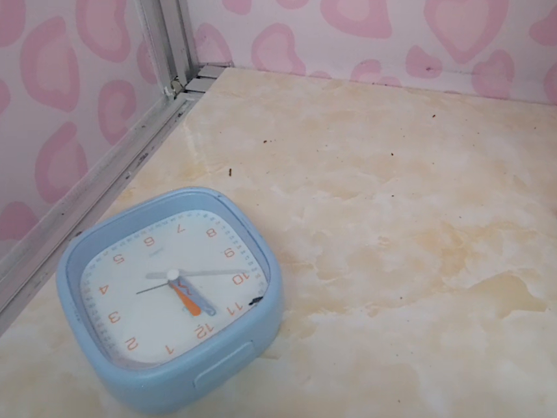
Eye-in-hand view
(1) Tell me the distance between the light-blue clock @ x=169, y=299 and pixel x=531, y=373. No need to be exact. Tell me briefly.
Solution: Straight line: 177 millimetres.
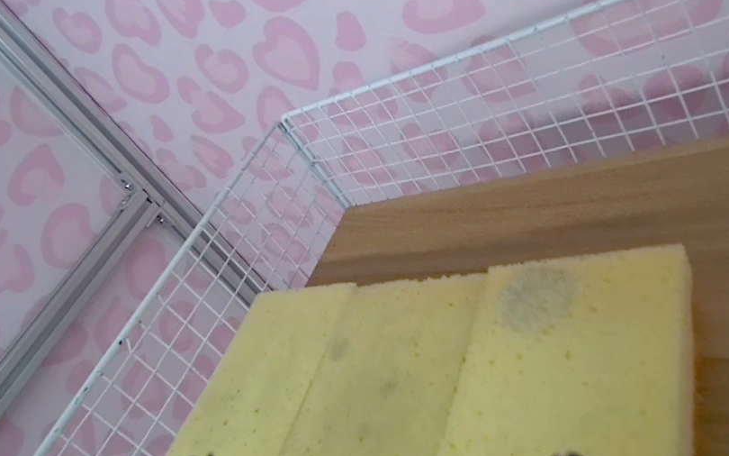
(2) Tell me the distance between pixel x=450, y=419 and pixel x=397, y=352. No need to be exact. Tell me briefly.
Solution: Straight line: 40 millimetres.
